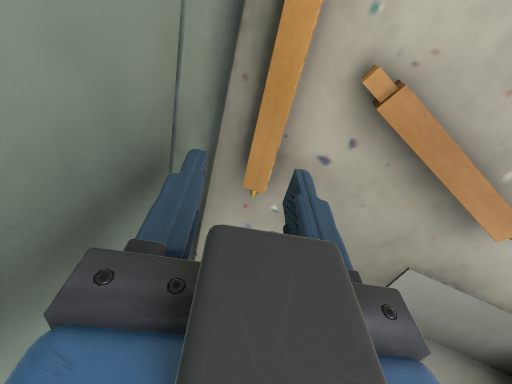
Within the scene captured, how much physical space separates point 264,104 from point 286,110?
0.016m

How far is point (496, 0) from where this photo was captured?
134 millimetres

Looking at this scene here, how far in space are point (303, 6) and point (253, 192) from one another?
13.6cm

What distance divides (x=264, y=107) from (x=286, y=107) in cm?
1.5

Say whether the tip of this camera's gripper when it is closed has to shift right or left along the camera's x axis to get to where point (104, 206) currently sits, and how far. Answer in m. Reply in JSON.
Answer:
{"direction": "left", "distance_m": 0.060}

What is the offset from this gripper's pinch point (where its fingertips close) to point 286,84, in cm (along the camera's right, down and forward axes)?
(2.5, -6.2, 0.5)

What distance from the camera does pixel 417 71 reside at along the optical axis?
0.159 m

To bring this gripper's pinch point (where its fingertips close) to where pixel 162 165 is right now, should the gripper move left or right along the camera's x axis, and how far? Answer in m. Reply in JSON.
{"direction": "left", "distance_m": 0.050}

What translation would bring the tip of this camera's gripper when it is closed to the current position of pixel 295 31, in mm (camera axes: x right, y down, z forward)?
(28, -85, -11)

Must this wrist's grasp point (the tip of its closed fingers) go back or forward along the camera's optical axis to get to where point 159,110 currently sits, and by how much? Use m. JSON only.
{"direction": "back", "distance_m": 0.036}

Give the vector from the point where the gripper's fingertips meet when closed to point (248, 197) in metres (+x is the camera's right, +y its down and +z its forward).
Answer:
(-0.002, 0.014, 0.087)

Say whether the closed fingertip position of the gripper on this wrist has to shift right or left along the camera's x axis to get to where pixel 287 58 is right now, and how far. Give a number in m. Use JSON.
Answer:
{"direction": "right", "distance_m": 0.025}

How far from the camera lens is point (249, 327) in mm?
39

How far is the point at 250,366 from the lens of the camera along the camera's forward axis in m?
0.035

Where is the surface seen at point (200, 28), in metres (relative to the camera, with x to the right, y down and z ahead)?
(-0.029, -0.086, 0.131)

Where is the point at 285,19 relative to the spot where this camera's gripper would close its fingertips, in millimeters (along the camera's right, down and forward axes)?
(22, -91, -13)

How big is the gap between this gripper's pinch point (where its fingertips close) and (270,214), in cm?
9.9

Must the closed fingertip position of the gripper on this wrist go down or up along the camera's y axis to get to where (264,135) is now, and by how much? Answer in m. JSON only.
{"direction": "up", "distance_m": 0.033}

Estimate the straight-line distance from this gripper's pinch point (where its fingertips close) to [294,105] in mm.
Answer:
73

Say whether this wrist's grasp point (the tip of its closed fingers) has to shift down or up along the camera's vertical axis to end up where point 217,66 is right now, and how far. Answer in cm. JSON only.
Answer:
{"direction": "up", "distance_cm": 7.8}
